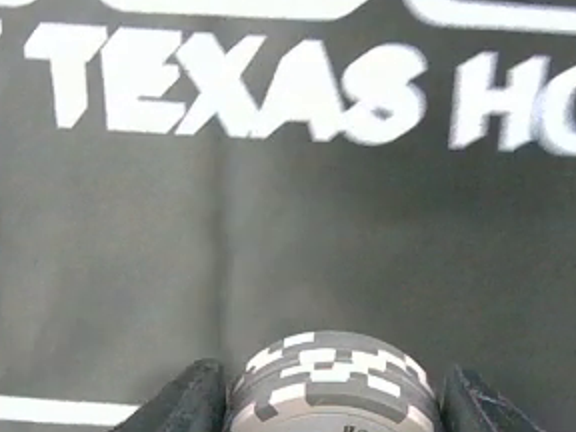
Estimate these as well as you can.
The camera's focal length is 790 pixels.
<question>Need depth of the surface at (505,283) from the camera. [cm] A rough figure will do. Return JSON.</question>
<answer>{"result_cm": 22}</answer>
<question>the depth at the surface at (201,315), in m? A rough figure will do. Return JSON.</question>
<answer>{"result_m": 0.23}</answer>
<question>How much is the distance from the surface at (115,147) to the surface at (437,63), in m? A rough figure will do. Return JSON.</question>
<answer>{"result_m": 0.09}</answer>
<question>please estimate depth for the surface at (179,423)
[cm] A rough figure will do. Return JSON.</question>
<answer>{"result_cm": 11}</answer>
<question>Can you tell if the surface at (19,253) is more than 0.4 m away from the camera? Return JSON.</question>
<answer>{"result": false}</answer>
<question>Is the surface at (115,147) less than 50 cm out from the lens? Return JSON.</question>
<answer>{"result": true}</answer>
